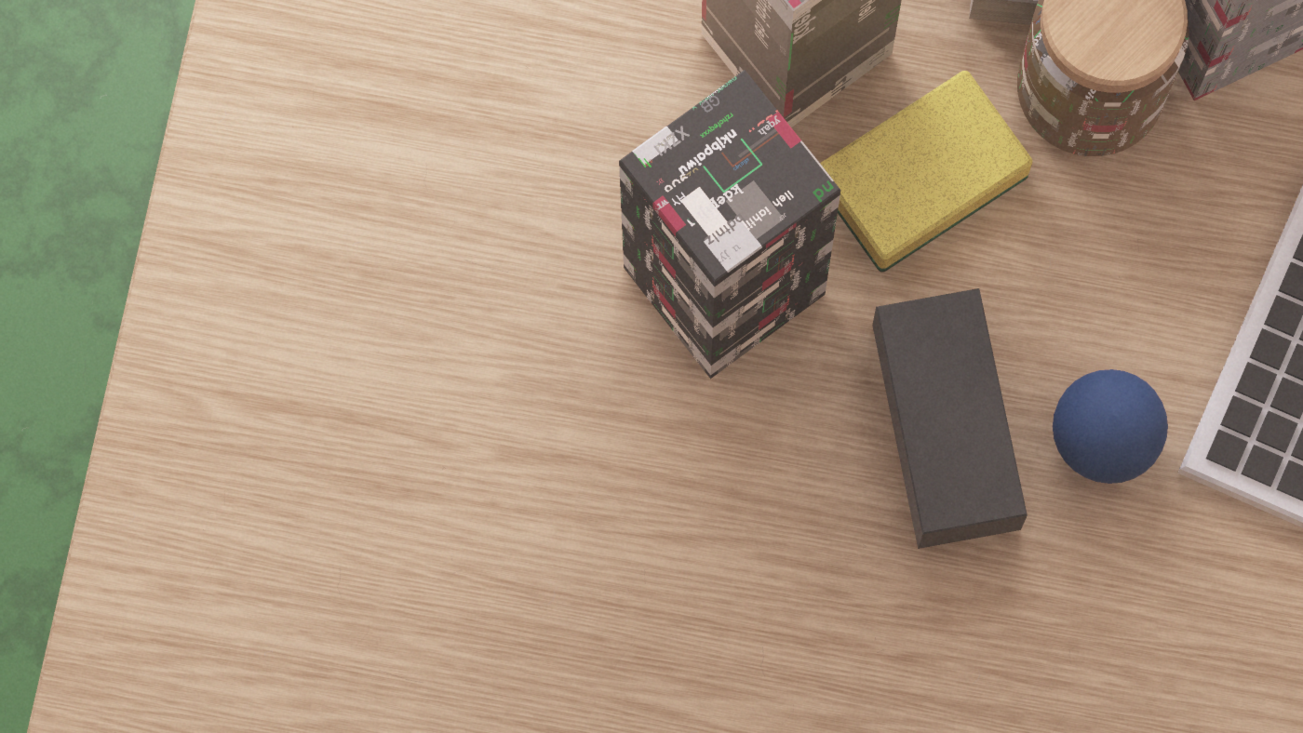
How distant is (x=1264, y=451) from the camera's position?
1938 mm

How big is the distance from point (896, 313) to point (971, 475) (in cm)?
9.0

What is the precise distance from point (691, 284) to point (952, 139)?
200 millimetres

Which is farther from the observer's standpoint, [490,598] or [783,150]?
[490,598]

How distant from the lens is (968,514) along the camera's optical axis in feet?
6.26

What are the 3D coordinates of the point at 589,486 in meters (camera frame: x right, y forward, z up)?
(-0.031, 1.953, -0.060)

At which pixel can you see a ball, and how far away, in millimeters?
(1109, 426), 1902 millimeters

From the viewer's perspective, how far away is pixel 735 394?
6.443ft

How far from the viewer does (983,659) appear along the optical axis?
76.02 inches

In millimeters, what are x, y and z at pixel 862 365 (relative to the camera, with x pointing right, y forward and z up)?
(106, 1967, 1)

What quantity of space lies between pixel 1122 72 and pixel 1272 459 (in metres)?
0.21

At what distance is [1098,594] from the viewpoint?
193.9 cm

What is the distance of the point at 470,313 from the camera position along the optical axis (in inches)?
77.73

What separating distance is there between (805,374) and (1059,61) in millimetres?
209

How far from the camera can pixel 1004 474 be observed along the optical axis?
1.91 meters

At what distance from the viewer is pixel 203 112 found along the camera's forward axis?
2.00 m

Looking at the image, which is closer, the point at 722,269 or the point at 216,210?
the point at 722,269
